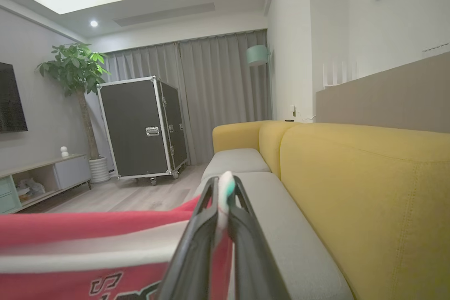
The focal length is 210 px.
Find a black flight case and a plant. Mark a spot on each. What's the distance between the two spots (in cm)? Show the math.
Black flight case: at (138, 125), depth: about 240.9 cm
Plant: at (73, 66), depth: about 251.4 cm
Offset in the image plane: about 116.8 cm
Depth offset = 251.4 - 240.9 = 10.5 cm
Distance = sqrt(offset in the image plane^2 + depth offset^2) = sqrt(116.8^2 + 10.5^2) = 117.3 cm
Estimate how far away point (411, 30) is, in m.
0.91
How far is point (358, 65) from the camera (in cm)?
134.2
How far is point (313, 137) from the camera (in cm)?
87.9
